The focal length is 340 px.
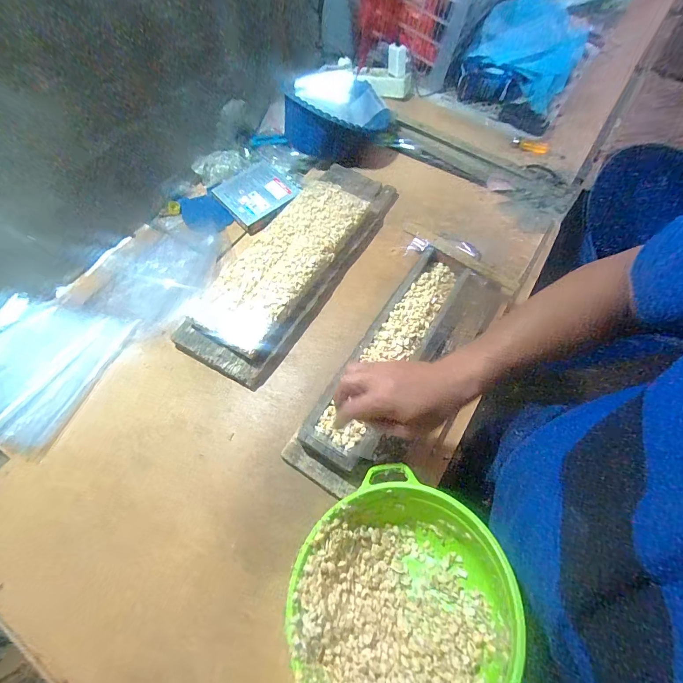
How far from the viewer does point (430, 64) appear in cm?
80.5

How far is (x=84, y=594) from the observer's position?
428mm

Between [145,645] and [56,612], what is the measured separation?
0.388 ft

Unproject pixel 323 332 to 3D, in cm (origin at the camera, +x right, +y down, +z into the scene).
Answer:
(-3.1, -1.6, 60.3)

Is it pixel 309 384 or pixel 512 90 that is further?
pixel 512 90

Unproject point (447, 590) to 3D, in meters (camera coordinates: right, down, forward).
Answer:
(0.114, 0.270, 0.373)

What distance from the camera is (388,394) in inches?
14.09

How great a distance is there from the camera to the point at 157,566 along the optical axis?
0.45 metres

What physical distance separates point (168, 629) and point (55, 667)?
126mm

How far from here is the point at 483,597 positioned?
14.10 inches

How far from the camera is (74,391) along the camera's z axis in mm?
549

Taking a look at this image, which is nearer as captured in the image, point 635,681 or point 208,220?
point 635,681

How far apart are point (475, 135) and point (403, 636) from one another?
3.003 feet

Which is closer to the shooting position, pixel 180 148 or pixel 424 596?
pixel 424 596

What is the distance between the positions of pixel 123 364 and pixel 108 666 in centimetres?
38.5

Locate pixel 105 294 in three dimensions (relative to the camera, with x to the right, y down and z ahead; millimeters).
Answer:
(-424, -85, 620)

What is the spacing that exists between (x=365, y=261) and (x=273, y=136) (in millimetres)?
383

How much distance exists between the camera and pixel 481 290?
584mm

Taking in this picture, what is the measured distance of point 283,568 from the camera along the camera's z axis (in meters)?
0.45

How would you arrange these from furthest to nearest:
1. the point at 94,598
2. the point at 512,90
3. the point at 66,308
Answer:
the point at 512,90, the point at 66,308, the point at 94,598

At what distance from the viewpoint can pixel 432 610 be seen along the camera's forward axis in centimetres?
36.5

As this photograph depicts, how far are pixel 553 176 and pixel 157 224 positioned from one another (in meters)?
0.85

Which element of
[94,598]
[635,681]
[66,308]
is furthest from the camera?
[66,308]
